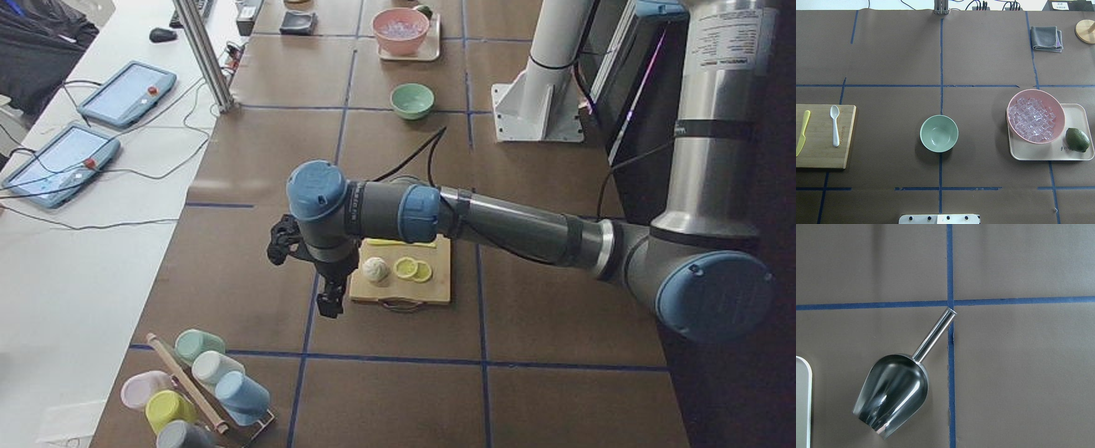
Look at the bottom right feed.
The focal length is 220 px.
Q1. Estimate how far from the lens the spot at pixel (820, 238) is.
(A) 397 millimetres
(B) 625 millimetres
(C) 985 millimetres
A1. (A) 397 millimetres

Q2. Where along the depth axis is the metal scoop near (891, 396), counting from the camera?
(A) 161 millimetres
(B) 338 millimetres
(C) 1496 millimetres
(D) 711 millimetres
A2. (B) 338 millimetres

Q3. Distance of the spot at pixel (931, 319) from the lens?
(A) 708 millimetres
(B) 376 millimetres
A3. (B) 376 millimetres

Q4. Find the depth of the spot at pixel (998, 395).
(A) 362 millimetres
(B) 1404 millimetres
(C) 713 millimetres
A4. (A) 362 millimetres

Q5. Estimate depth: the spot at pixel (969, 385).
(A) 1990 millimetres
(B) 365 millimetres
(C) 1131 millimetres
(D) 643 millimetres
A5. (B) 365 millimetres

